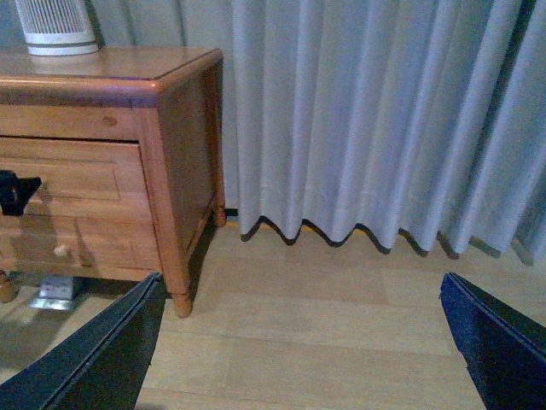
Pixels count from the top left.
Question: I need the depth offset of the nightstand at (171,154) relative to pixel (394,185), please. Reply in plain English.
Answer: Around -28.3 cm, I think.

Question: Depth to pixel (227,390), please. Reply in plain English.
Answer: Pixel (227,390) sits about 61.7 cm away.

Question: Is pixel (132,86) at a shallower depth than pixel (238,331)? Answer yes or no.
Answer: yes

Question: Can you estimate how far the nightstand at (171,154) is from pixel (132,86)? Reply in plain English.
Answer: Looks like 12.4 cm.

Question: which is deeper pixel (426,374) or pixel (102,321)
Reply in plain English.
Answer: pixel (426,374)

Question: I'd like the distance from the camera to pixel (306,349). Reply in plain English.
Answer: Somewhere near 69.2 cm.

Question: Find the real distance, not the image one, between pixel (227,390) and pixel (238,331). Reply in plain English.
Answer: About 13.2 cm.

